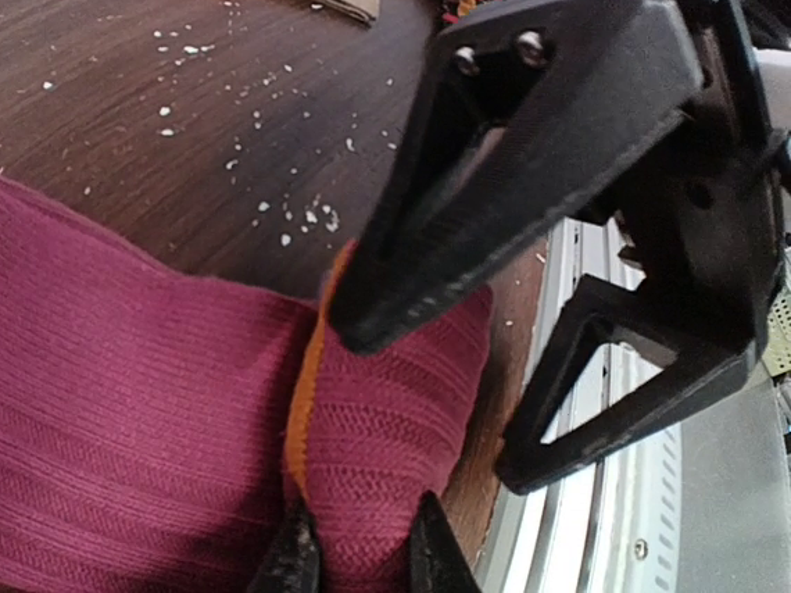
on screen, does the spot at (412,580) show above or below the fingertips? The spot at (412,580) appears below the fingertips in the image.
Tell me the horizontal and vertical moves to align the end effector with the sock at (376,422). Just 2 millimetres right and 27 millimetres up.
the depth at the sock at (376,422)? About 82 millimetres from the camera.
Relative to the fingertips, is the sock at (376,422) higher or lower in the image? In the image, the sock at (376,422) appears higher than the fingertips.
